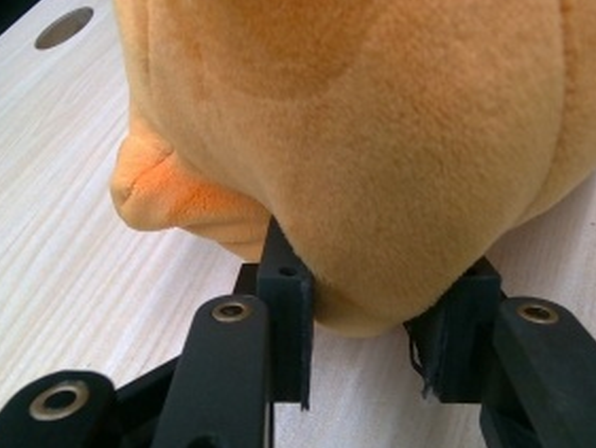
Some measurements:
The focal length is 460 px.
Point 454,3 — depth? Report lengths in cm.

6

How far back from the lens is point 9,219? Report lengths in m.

0.22

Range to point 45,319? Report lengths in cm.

17

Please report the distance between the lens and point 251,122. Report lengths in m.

0.08

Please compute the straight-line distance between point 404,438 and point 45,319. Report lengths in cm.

14

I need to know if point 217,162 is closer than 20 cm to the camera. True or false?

true

